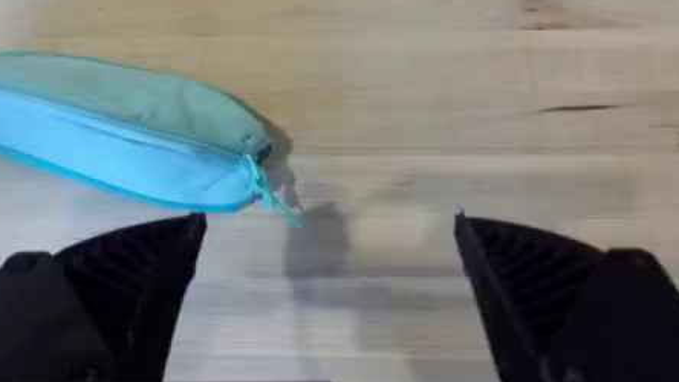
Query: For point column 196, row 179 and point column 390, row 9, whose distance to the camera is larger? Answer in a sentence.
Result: Between point column 196, row 179 and point column 390, row 9, the object deeper in the scene is point column 390, row 9.
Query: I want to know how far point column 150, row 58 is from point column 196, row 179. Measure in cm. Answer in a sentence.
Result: Taking depth into account, point column 150, row 58 and point column 196, row 179 are 12.8 cm apart.
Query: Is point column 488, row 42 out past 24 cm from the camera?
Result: Yep.
